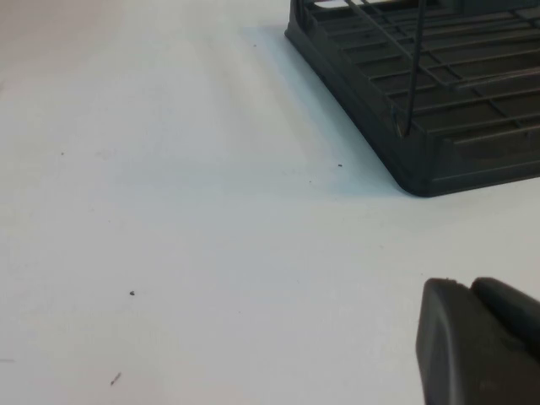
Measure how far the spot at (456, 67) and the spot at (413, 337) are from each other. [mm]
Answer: Roughly 277 mm.
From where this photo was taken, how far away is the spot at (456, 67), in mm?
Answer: Roughly 437 mm.
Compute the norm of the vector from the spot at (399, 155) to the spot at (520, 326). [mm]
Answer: Roughly 258 mm.
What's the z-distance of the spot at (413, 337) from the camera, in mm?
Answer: Roughly 246 mm.
